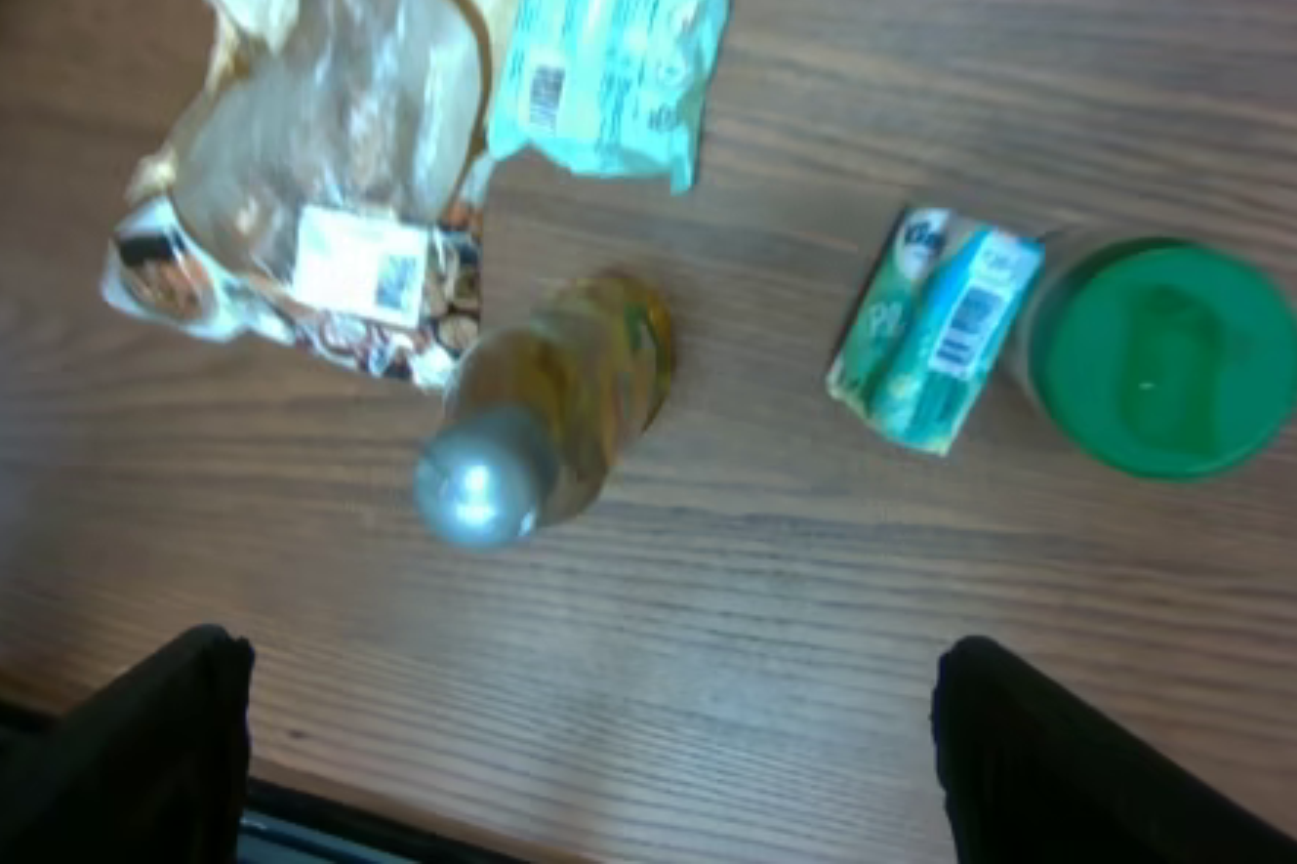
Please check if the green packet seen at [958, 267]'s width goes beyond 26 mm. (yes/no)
yes

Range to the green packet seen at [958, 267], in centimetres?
29.4

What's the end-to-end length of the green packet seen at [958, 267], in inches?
2.8

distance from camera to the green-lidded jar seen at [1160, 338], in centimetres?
25.5

